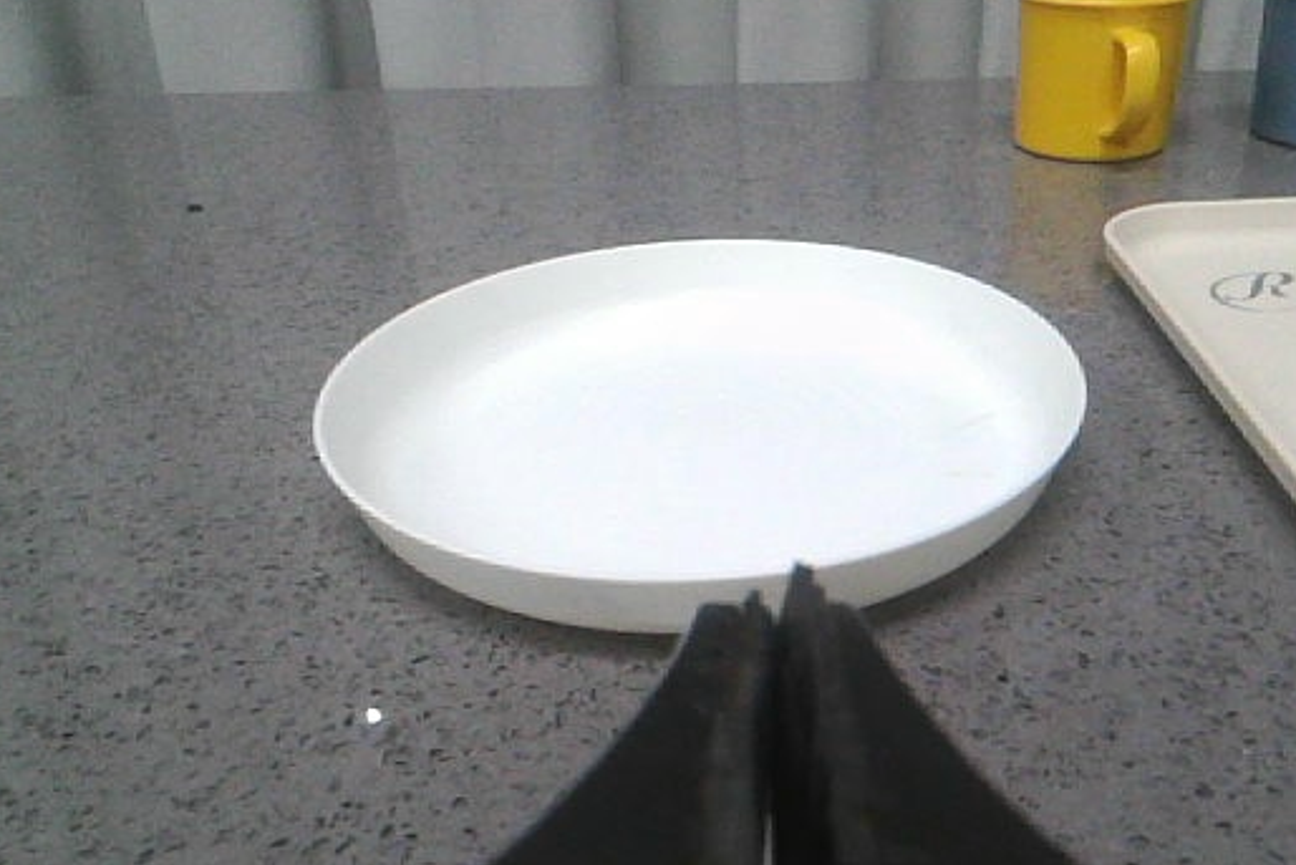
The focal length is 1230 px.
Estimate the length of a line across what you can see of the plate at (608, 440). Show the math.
True size ≈ 17.6 cm
Edges: (335, 480), (1082, 380)
Apparent size = √((1082 − 335)² + (480 − 380)²) = 754 px
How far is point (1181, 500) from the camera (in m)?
0.288
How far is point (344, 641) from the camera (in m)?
0.246
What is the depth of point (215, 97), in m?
0.698
